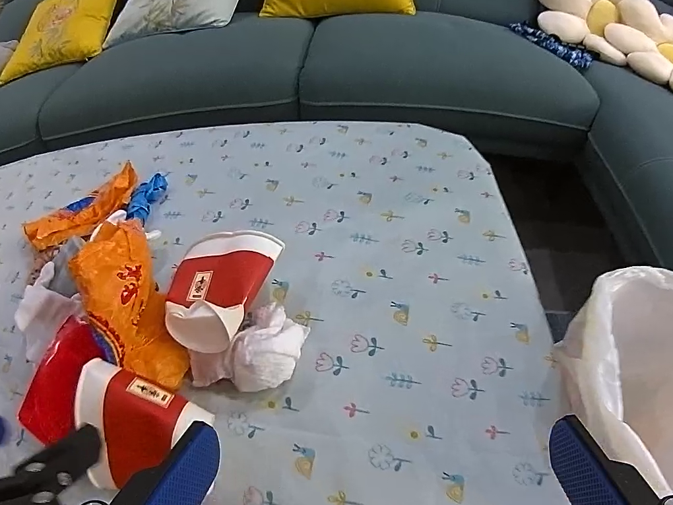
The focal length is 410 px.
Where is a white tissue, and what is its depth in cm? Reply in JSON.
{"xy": [261, 357], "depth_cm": 25.0}
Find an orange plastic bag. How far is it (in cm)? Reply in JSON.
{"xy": [111, 270], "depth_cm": 20.4}
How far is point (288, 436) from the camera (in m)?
0.253
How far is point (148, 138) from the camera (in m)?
0.443
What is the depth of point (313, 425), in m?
0.259
